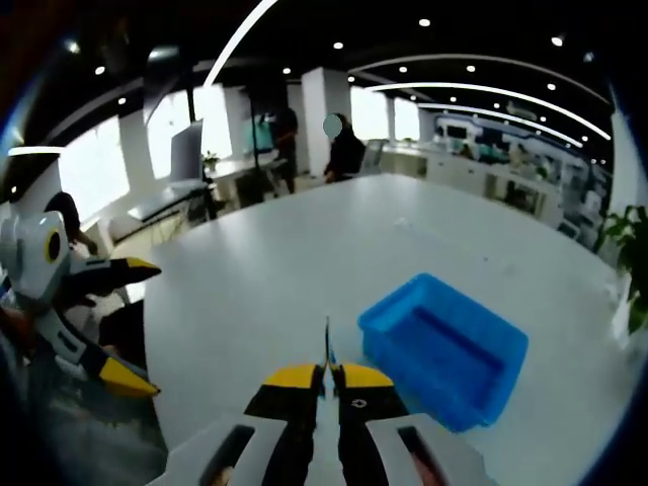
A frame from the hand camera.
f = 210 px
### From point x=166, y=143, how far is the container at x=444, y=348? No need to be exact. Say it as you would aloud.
Four hundred twenty-nine centimetres

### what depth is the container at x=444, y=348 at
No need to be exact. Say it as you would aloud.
Twenty-two centimetres

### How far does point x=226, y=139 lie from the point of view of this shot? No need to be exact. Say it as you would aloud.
Three hundred thirty-two centimetres

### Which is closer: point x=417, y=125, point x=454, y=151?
Point x=454, y=151

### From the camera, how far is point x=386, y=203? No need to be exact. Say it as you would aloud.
Sixty-five centimetres

